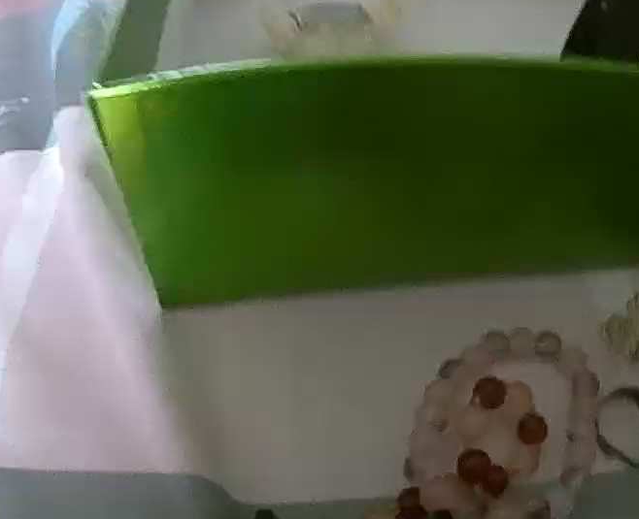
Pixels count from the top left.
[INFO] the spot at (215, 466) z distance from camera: 5 inches
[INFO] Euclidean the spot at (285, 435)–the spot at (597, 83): 4 inches
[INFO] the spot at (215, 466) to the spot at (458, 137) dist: 4 inches
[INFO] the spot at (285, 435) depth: 6 inches
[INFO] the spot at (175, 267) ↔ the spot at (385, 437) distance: 3 inches
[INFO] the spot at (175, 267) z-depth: 6 inches
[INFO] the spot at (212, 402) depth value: 6 inches
